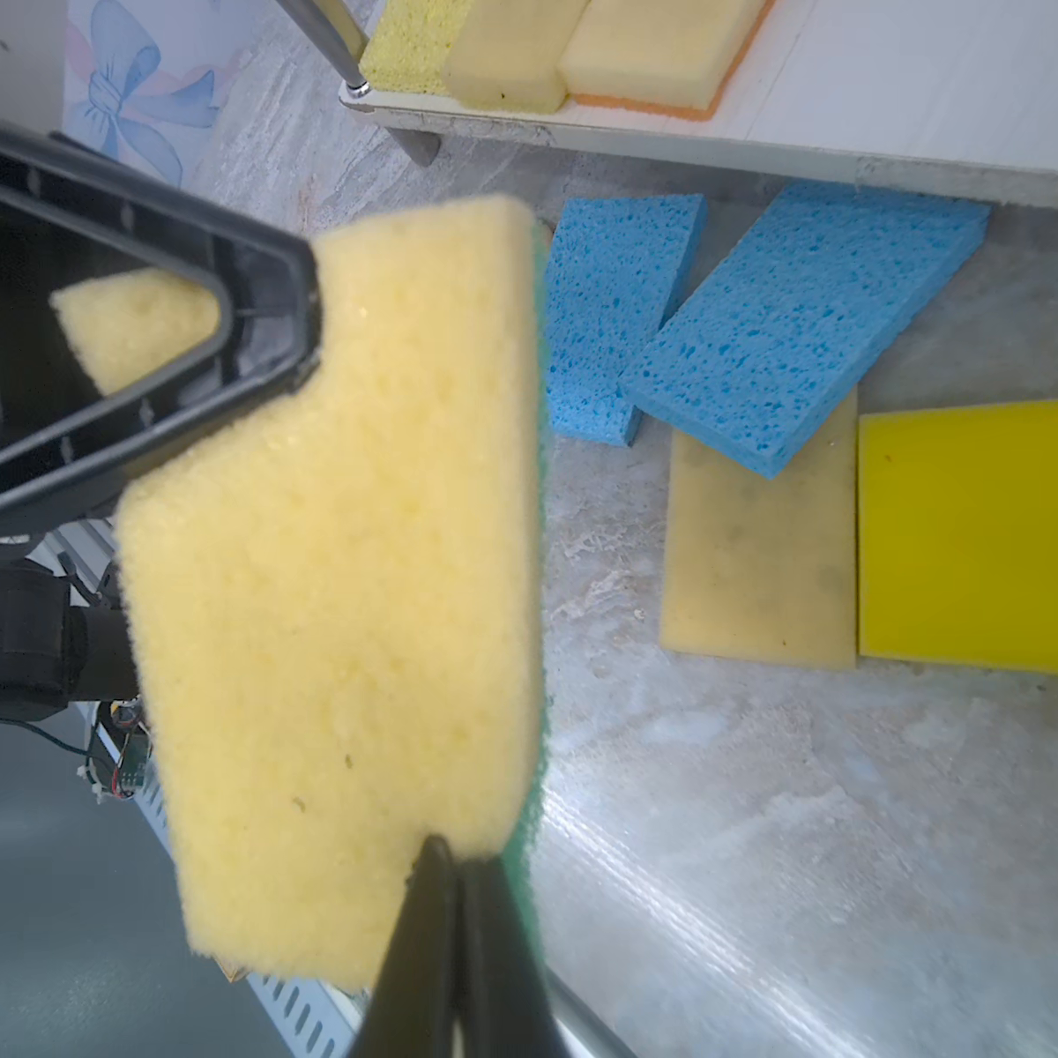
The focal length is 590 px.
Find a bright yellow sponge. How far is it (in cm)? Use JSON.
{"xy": [1000, 578], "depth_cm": 19.3}
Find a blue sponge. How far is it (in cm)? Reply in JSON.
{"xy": [847, 258], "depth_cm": 23.4}
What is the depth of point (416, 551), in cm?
8.4
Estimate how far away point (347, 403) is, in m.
0.083
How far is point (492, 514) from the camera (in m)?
0.080
